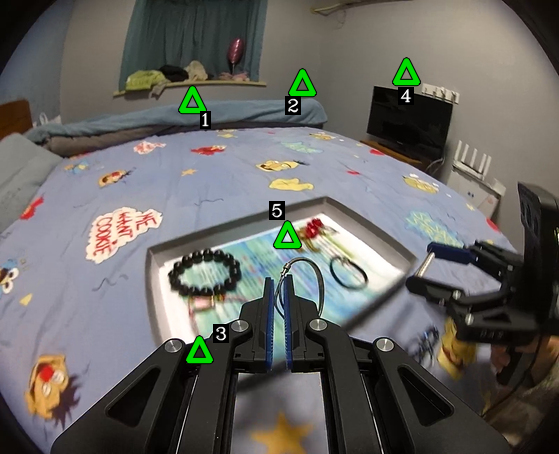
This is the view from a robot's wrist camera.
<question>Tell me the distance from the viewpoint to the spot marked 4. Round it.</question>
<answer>47 inches</answer>
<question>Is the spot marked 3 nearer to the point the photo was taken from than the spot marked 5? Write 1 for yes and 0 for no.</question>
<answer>1</answer>
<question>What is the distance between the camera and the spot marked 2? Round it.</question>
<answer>84 inches</answer>
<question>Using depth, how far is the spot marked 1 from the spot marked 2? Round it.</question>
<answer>51 inches</answer>
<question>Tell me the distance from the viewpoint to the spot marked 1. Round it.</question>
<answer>69 inches</answer>
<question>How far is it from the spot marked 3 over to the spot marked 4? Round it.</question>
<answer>83 inches</answer>
